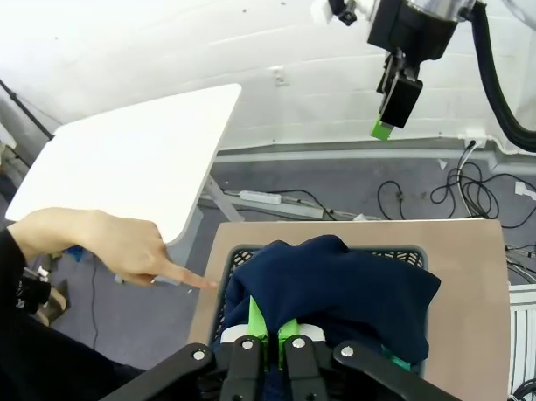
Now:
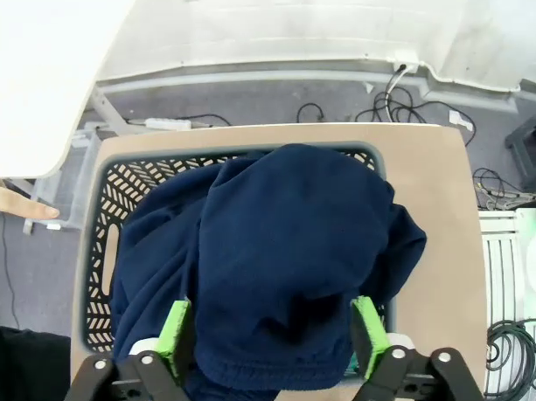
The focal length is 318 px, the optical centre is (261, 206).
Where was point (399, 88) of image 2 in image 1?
[469, 163]
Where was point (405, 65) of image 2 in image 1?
[474, 141]
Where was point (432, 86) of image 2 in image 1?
[499, 159]
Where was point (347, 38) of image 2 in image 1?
[421, 118]
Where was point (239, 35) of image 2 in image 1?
[324, 117]
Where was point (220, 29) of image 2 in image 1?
[307, 111]
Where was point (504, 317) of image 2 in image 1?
[535, 376]
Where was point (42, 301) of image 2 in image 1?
[127, 343]
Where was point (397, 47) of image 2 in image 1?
[467, 124]
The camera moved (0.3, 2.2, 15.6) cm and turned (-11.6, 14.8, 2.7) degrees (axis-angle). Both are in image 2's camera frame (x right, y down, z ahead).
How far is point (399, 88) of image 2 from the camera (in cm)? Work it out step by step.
Same point in image 1: (469, 163)
Lens distortion: too large to triangulate
Estimated depth ≈ 147.3 cm
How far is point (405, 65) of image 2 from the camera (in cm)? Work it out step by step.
Same point in image 1: (474, 141)
Lens distortion: too large to triangulate
Estimated depth ≈ 139.0 cm
